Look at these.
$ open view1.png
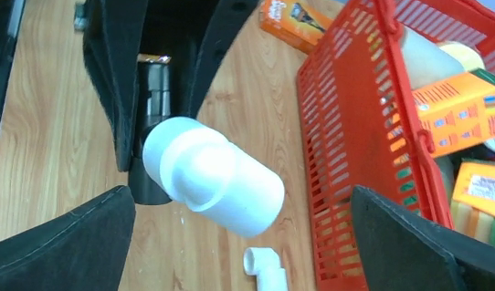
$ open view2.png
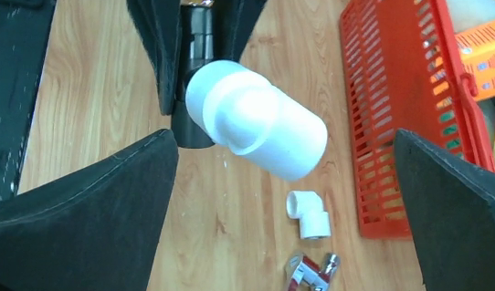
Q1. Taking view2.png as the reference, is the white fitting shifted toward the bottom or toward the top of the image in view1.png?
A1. Toward the bottom

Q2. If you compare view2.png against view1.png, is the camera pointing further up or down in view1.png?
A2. Up

